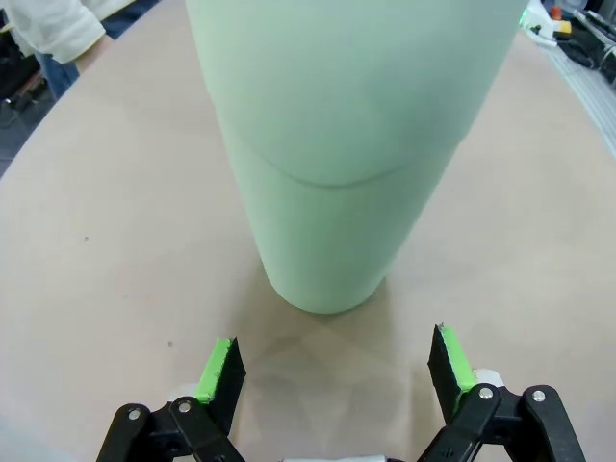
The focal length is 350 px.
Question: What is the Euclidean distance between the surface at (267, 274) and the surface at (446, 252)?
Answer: Roughly 0.106 meters.

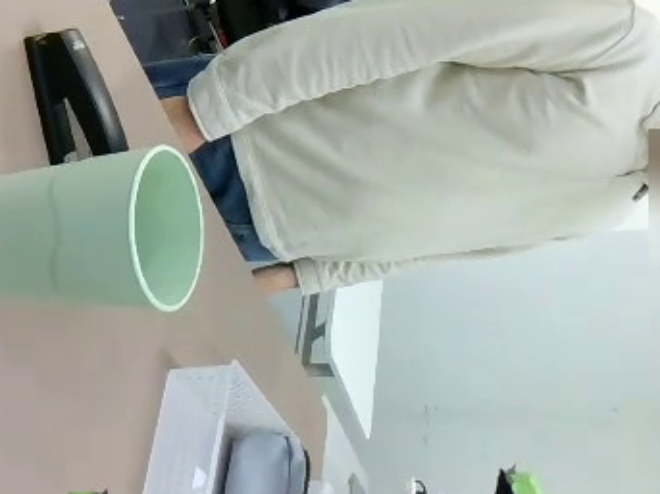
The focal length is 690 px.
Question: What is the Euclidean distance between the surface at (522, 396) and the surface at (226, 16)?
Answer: Roughly 2.864 meters.

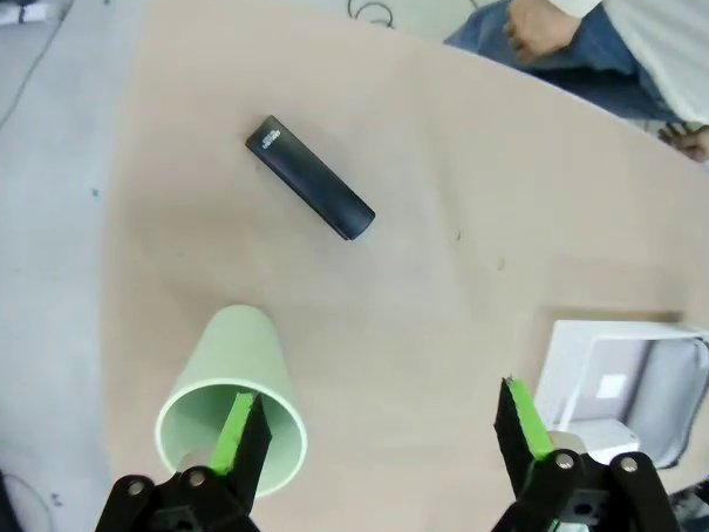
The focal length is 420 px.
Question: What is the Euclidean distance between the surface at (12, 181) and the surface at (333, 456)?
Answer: Roughly 1.331 meters.

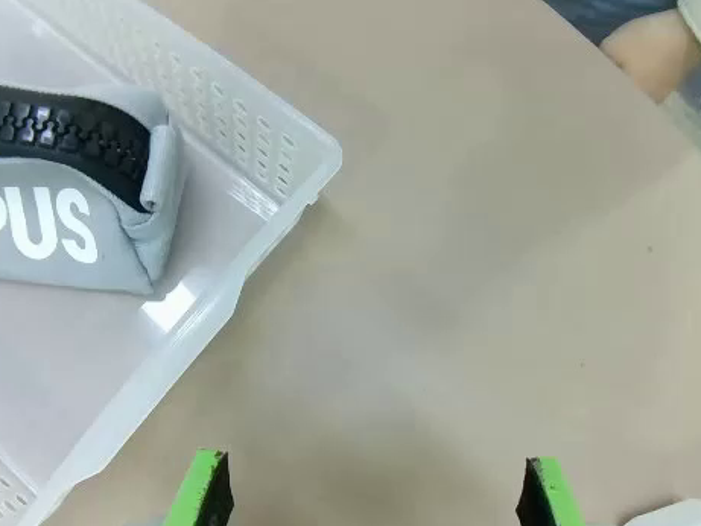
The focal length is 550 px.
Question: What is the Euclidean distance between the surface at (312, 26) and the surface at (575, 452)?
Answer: Roughly 0.256 meters.

